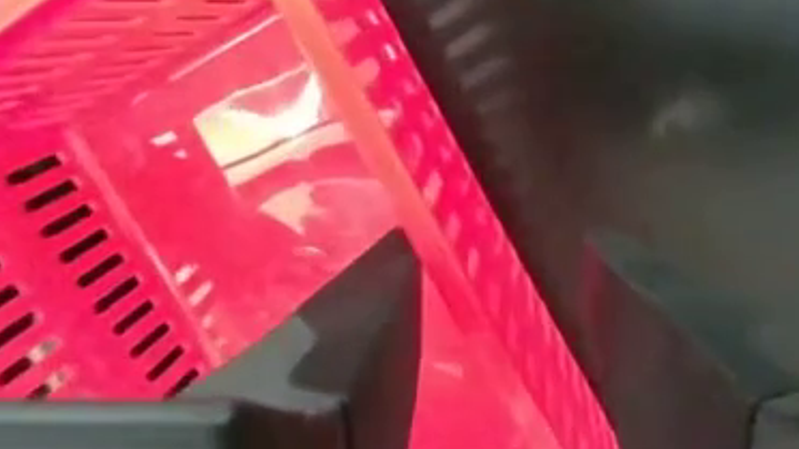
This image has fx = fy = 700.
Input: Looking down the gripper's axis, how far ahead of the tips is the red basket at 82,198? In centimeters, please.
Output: approx. 4.7 cm
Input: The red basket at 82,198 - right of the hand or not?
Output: no
